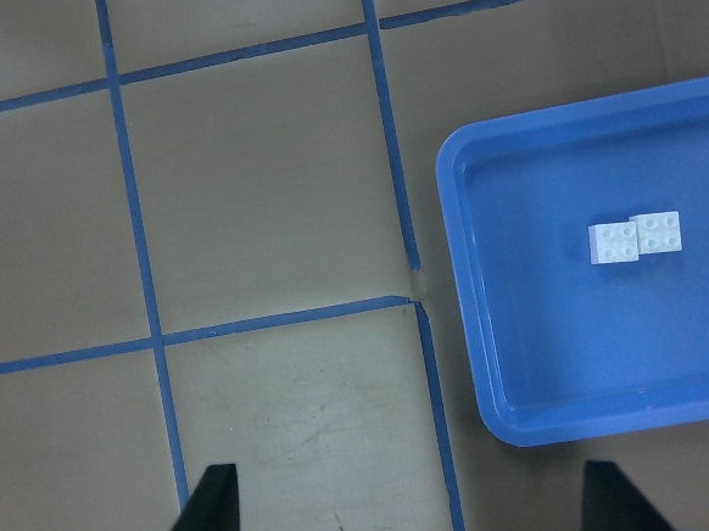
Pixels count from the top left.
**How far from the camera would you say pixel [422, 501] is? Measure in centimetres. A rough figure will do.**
50 cm

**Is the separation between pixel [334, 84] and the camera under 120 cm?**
yes

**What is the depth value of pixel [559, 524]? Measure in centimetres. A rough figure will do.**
48 cm

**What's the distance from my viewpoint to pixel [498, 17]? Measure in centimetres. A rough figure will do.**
48 cm

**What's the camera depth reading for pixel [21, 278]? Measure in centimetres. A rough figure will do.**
54 cm

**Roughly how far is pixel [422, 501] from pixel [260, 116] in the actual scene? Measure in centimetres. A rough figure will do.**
37 cm

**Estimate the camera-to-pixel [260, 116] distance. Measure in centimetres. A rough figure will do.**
51 cm

